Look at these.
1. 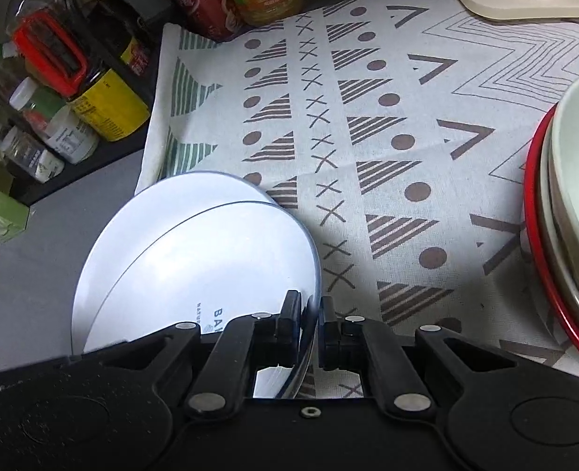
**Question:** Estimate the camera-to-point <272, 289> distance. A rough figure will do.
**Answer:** The camera is 7 in from point <272, 289>.

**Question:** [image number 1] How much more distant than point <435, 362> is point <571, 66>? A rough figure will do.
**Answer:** My estimate is 5 in.

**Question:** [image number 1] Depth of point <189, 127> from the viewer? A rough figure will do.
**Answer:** 13 in from the camera.

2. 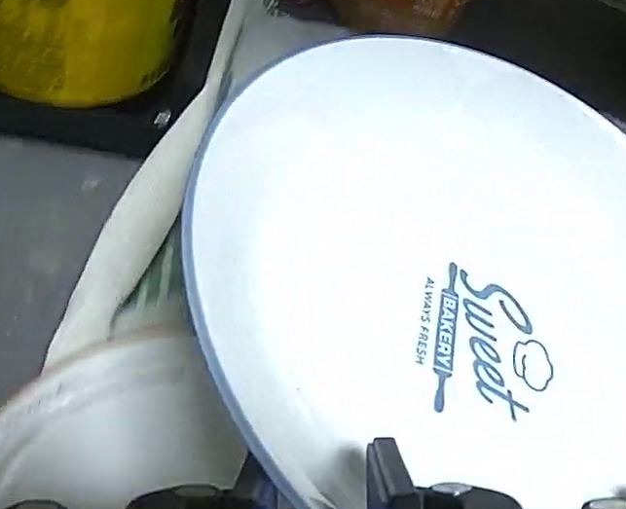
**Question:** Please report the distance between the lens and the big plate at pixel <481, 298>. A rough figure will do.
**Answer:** The big plate at pixel <481, 298> sits about 8 in away.

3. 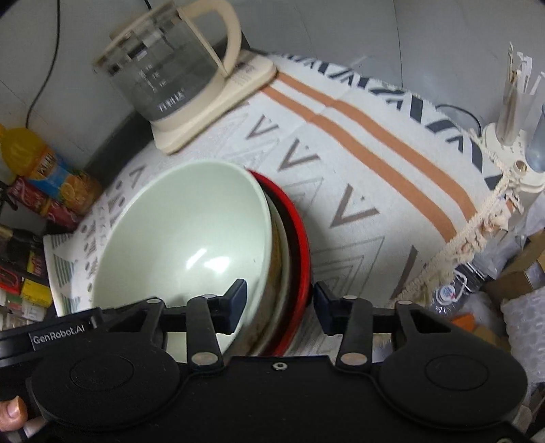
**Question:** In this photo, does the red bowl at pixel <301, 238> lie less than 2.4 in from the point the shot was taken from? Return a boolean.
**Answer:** false

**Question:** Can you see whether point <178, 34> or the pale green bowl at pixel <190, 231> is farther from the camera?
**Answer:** My answer is point <178, 34>.

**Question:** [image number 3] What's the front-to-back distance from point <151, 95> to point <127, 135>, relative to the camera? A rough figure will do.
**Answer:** Estimated 6 in.

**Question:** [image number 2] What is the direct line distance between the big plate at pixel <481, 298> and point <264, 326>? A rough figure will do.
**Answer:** About 3 in, straight-line.

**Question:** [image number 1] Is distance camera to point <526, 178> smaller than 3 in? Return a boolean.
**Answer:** false

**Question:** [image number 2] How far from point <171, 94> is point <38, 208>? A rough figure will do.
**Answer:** It's about 3 in.

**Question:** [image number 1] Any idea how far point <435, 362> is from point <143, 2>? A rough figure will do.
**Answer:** I'd say 19 in.

